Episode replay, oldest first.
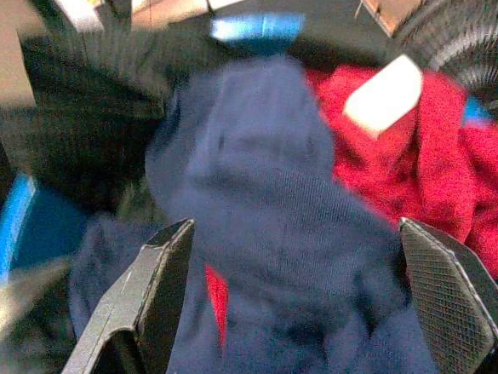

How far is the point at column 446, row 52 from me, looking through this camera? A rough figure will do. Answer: roughly 43 cm
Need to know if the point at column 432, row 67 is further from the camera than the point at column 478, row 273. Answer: yes
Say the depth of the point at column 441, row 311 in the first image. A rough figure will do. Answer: roughly 9 cm
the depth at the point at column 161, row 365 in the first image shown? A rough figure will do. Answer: roughly 8 cm
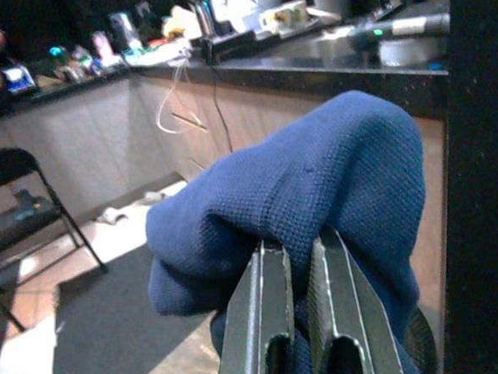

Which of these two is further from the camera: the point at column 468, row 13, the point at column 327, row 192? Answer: the point at column 468, row 13
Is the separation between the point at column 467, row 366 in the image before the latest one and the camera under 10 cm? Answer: yes
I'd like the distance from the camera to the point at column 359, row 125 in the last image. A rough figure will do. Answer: roughly 10 cm
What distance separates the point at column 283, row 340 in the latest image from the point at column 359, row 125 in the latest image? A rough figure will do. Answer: roughly 6 cm
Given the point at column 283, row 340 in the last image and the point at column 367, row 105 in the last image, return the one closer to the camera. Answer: the point at column 283, row 340 in the last image
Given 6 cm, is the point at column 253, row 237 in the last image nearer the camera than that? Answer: no
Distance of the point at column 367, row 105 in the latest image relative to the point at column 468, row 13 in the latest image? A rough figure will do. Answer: roughly 31 cm
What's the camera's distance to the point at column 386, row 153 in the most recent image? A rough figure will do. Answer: roughly 10 cm
